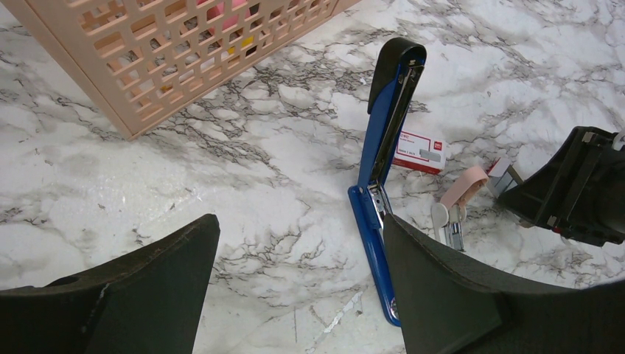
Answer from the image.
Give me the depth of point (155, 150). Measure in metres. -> 0.286
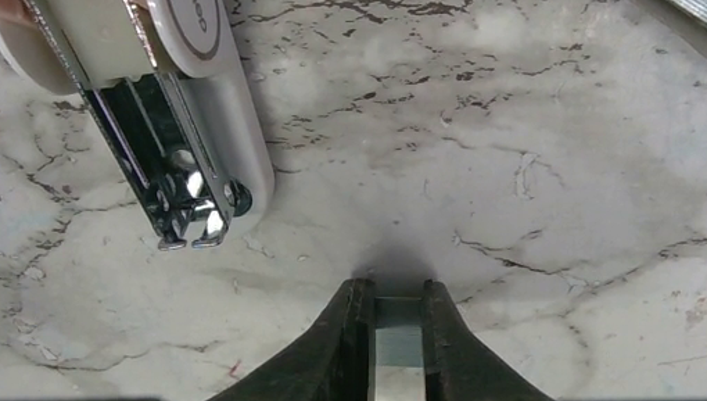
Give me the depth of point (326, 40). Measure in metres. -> 0.117
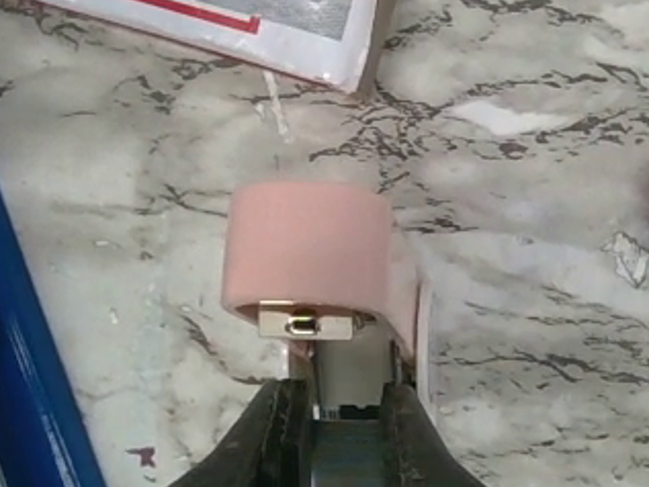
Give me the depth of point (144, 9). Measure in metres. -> 0.158
